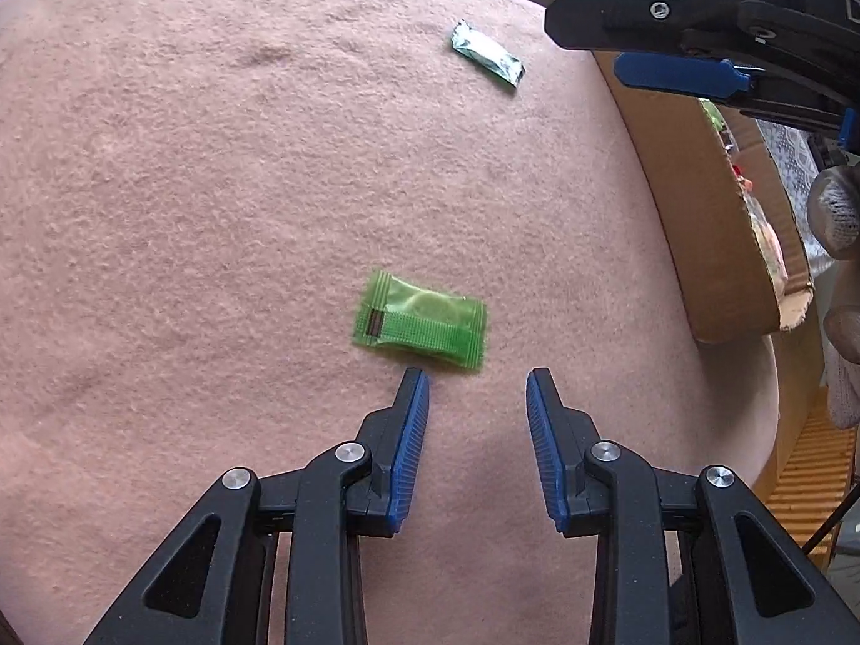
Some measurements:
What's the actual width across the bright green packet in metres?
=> Around 0.021 metres across.
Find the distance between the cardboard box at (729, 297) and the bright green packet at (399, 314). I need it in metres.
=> I get 0.184 metres.
